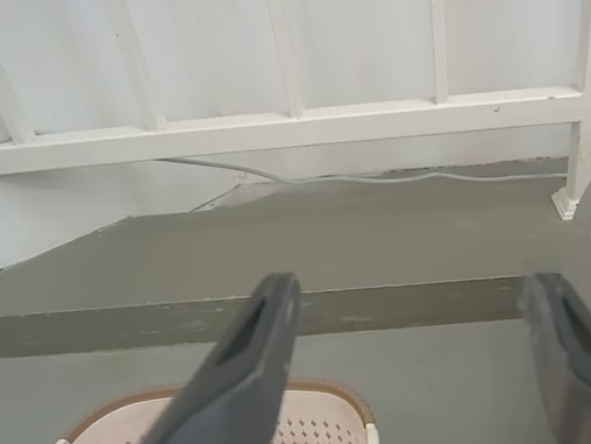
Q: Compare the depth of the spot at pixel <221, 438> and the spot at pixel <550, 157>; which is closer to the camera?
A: The spot at pixel <221, 438>
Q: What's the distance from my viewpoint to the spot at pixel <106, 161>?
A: 33.2 inches
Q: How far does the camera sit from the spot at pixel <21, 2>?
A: 33.2 inches
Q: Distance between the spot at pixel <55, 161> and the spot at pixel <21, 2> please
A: 8.5 inches
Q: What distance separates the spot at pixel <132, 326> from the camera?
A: 32.3 inches
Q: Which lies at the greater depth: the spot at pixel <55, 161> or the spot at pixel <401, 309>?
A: The spot at pixel <55, 161>
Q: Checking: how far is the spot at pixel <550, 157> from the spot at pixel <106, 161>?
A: 28.0 inches
